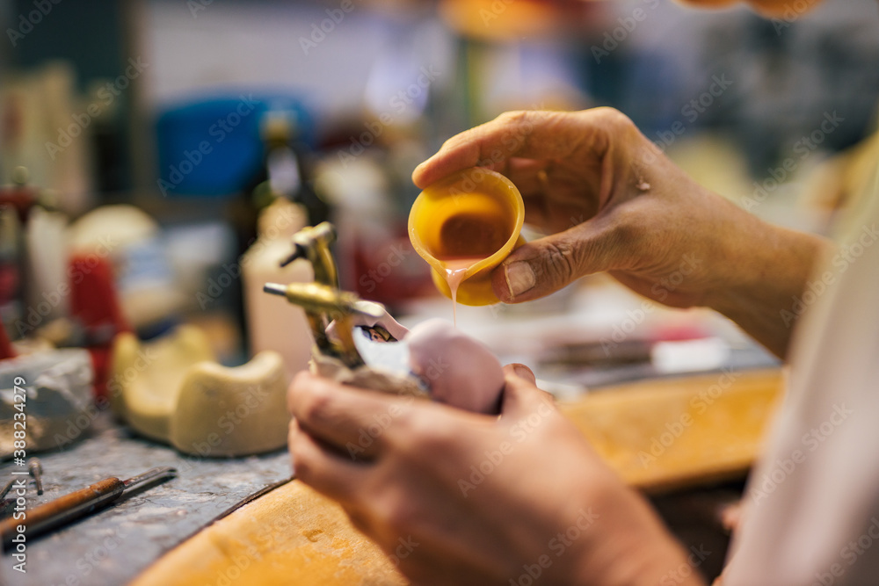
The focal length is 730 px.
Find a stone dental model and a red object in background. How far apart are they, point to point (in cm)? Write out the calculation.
Stone dental model: pixel (199, 395), depth ≈ 39.6 cm
Red object in background: pixel (96, 312), depth ≈ 51.3 cm
Offset across the image ≈ 12.0 cm
Depth offset = 51.3 - 39.6 = 11.7 cm
Distance = √(offset across the image² + depth offset²) = √(12.0² + 11.7²) = 16.8 cm
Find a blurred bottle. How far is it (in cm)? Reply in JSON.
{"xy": [272, 308], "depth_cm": 47.0}
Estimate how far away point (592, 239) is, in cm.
39.2
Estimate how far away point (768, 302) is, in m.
0.458
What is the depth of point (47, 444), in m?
0.403
